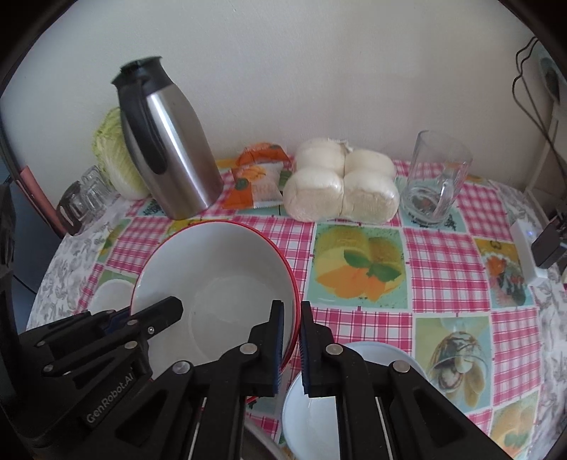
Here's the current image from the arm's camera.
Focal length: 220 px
- camera-to-spot at pixel column 437, row 217 distance: 9.7 inches
- extra camera distance the spot at pixel column 403, row 160 compared to the spot at pixel column 239, row 207: 2.4 inches
- distance between the spot at pixel column 195, row 79 and the spot at pixel column 250, row 324: 17.8 inches
